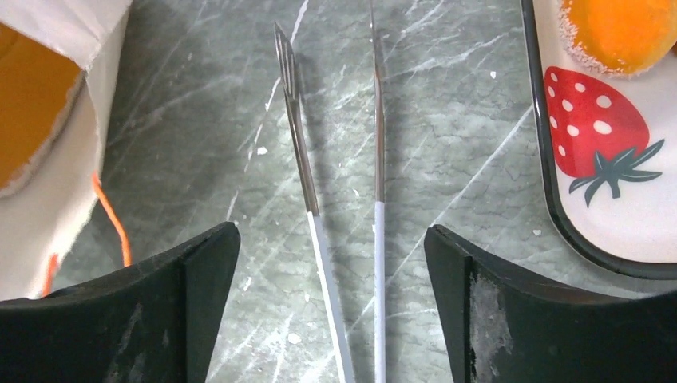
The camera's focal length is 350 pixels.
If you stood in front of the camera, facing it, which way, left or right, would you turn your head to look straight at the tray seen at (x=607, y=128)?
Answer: left
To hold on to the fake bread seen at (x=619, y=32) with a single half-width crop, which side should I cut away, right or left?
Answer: left
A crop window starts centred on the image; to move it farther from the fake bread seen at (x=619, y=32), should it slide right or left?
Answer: left
